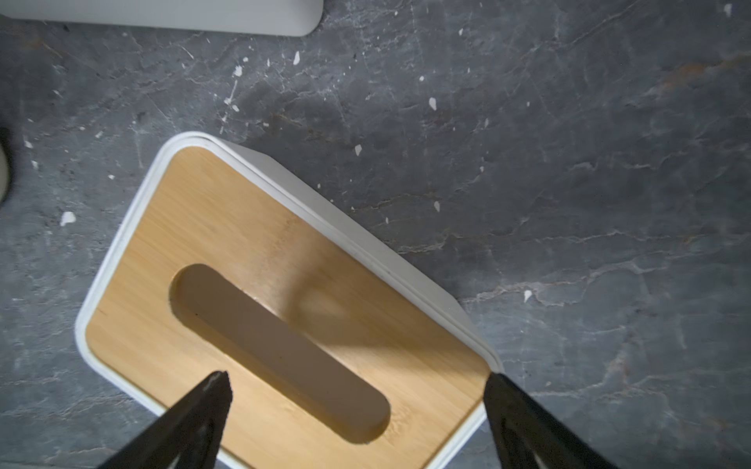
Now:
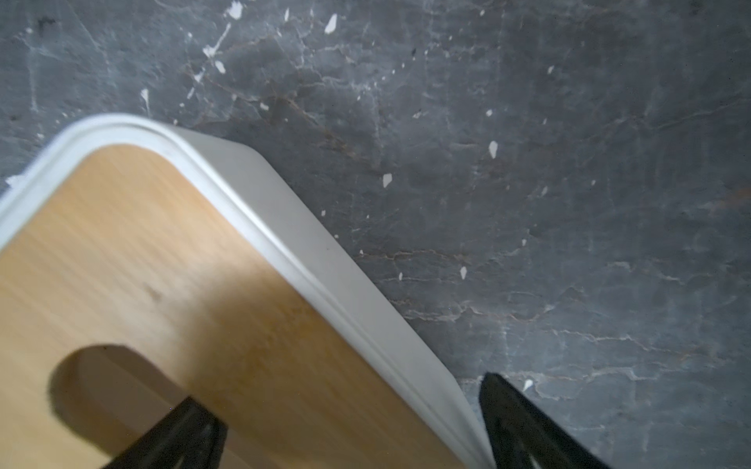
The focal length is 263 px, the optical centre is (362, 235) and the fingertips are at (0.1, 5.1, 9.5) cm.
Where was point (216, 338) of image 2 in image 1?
[248, 249]
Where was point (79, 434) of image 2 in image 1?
[186, 326]
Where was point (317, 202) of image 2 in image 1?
[312, 179]
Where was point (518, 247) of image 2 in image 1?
[478, 174]
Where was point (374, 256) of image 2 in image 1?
[363, 209]
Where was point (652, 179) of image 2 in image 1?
[584, 85]
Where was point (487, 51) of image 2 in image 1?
[407, 37]
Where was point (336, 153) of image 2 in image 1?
[319, 141]
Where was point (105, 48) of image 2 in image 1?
[172, 119]
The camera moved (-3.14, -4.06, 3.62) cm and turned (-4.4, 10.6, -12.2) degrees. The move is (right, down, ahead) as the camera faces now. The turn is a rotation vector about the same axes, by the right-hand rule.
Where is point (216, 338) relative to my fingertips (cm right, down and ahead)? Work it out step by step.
Same point in image 1: (248, 249)
Lens distortion: small
With the camera's turn undone = (248, 249) rotated by (4.4, -10.6, 12.2) degrees = (186, 197)
Shift in y = 197 - 338 = -141 px
Pixels from centre = 197 - 235 = -38 px
Depth = (focal length * move down - pixels from centre * move ahead) / shift = (263 * (-4.06) - (-38) * 3.62) / (-141) = (-1067.78 - (-137.56)) / (-141) = -930.22 / (-141) = 6.6 cm
Right of the camera ~ -3.6 cm
Down from the camera ~ 2.4 cm
Offset = (right, down, depth) - fingertips = (-3.6, 2.4, 6.6) - (0.1, 5.1, 9.5) = (-3.7, -2.7, -2.9) cm
Would the fingertips close on that exact spot? no
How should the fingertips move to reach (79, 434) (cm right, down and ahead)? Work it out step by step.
Same point in image 1: (186, 326)
Lens distortion: small
With the camera's turn undone = (186, 326) rotated by (4.4, -10.6, 12.2) degrees = (93, 267)
Shift in y = 267 - 434 = -167 px
Pixels from centre = 267 - 235 = 32 px
Depth = (focal length * move down - pixels from centre * move ahead) / shift = (263 * (-4.06) - 32 * 3.62) / (-167) = (-1067.78 - 115.84) / (-167) = -1183.62 / (-167) = 7.1 cm
Right of the camera ~ -7.7 cm
Down from the camera ~ 5.1 cm
Offset = (right, down, depth) - fingertips = (-7.7, 5.1, 7.1) - (0.1, 5.1, 9.5) = (-7.8, 0.0, -2.4) cm
Would the fingertips close on that exact spot? no
